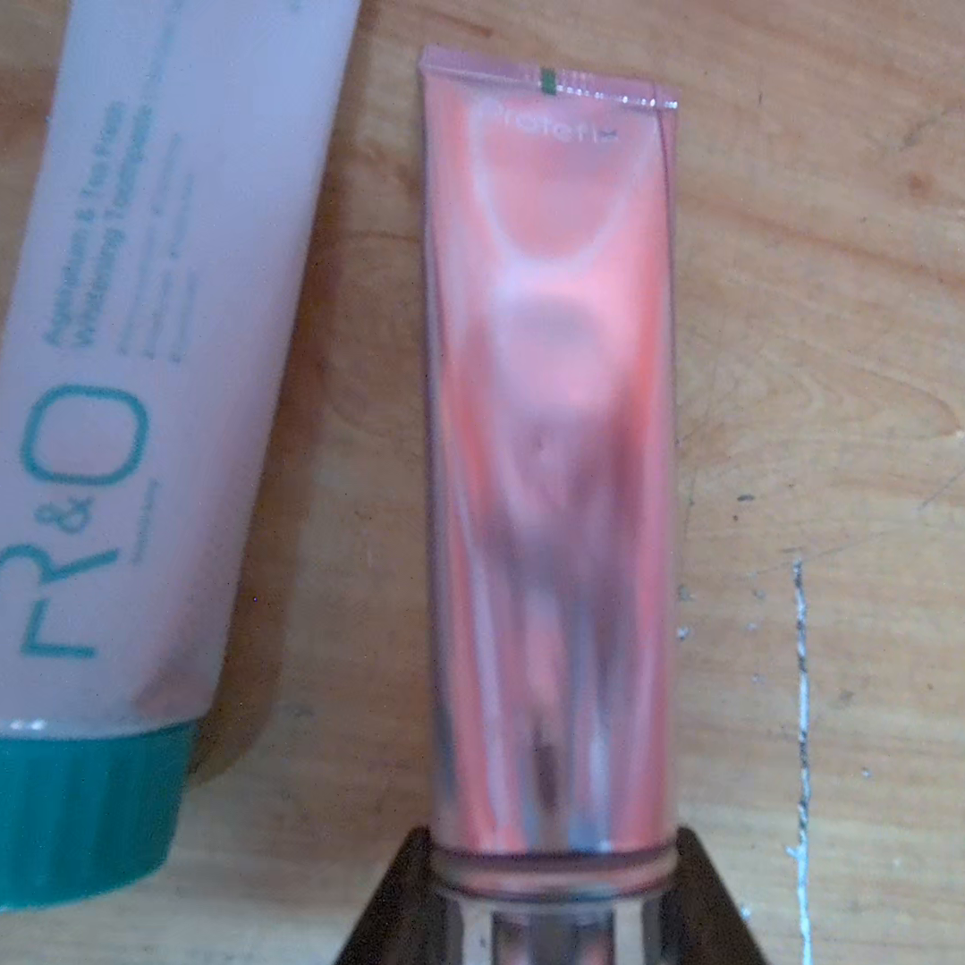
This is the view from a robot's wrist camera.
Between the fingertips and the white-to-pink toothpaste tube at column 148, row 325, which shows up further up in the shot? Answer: In the shot, the white-to-pink toothpaste tube at column 148, row 325 appears further up.
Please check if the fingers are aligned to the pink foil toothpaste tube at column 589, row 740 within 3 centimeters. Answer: Yes
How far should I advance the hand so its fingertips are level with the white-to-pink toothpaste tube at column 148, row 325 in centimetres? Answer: Still 3.1 centimeters.
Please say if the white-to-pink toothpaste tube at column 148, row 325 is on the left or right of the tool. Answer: Left, I think.
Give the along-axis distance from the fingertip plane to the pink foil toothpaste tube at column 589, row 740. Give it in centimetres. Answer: That'd be 0.7 centimeters.
